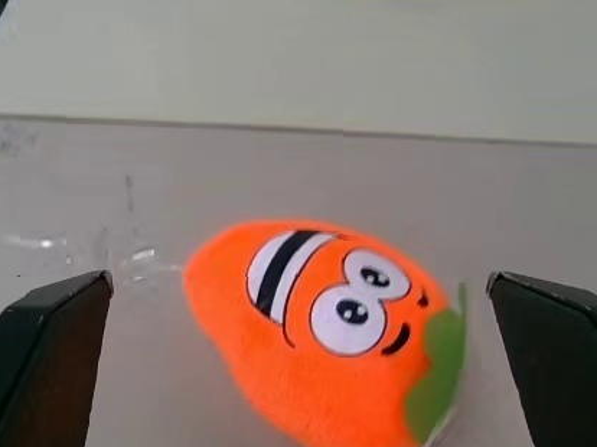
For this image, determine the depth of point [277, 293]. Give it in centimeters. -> about 16.9 centimeters
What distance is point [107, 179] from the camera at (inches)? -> about 9.9 inches
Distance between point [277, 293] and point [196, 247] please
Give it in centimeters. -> about 7.2 centimeters
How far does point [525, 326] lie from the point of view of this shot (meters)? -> about 0.094 meters
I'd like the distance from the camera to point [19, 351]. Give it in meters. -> about 0.066 meters
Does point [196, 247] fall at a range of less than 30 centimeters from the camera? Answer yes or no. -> yes
